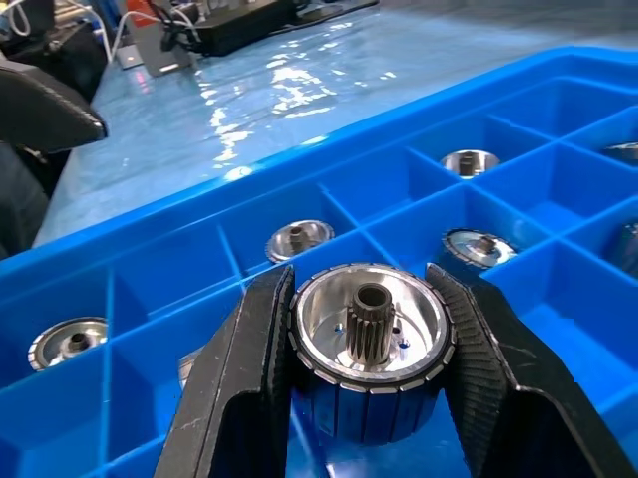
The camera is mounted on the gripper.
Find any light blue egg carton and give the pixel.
not in frame
